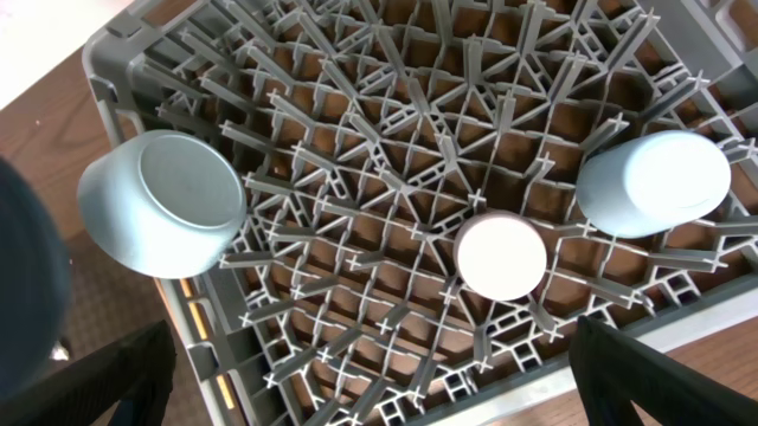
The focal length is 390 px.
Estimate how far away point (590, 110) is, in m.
0.341
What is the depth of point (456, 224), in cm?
36.1
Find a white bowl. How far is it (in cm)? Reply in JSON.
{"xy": [161, 193], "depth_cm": 26.2}
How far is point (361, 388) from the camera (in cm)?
37.7
